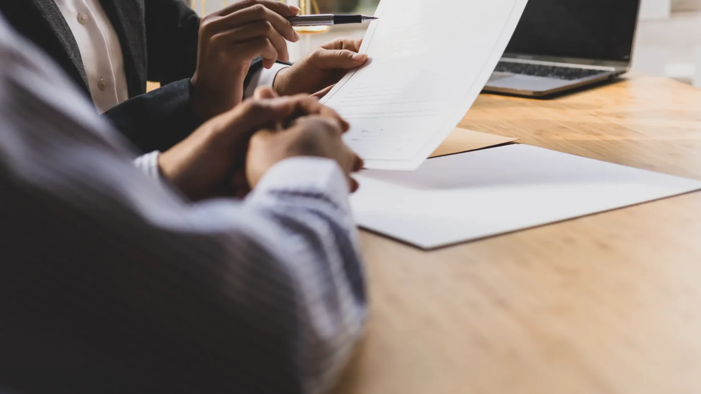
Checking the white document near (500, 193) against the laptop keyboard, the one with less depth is the white document.
